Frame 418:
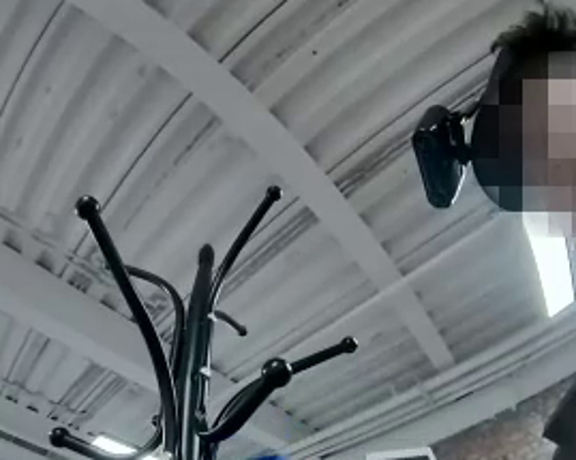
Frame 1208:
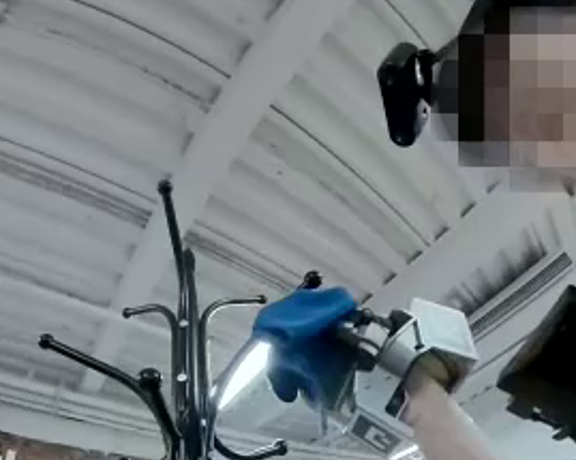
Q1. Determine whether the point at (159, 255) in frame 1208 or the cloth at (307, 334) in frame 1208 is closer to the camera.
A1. The cloth at (307, 334) in frame 1208.

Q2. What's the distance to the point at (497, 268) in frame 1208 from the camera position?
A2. About 2.66 m.

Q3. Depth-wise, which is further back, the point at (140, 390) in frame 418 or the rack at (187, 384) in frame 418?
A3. The point at (140, 390) in frame 418.

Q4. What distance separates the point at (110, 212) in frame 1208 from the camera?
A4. About 1.76 m.

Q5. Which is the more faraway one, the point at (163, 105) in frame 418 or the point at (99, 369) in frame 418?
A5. The point at (99, 369) in frame 418.

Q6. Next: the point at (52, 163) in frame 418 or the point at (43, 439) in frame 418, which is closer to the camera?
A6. The point at (52, 163) in frame 418.

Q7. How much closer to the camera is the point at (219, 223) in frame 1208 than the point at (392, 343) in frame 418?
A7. 0.49 m.

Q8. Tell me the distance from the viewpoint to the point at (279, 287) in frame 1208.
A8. About 2.34 m.

